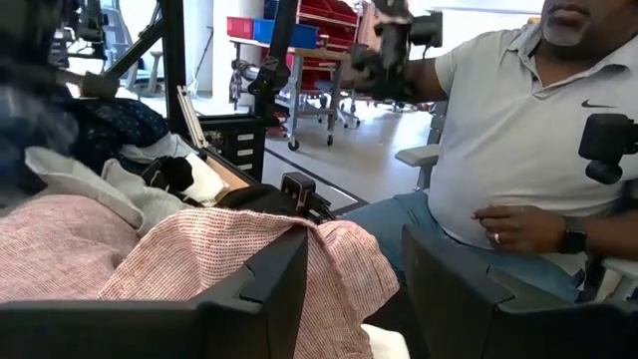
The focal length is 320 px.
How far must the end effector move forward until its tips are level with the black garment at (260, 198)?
The forward distance from the fingertips along the tool axis to the black garment at (260, 198) is 28.6 cm.
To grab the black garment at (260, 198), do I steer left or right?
In the photo, the black garment at (260, 198) is found to the left of the gripper.
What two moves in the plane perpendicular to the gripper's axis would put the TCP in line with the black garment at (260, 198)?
To line the gripper up with the black garment at (260, 198) in its own frame, it should move 8.9 cm left and 10.5 cm down.
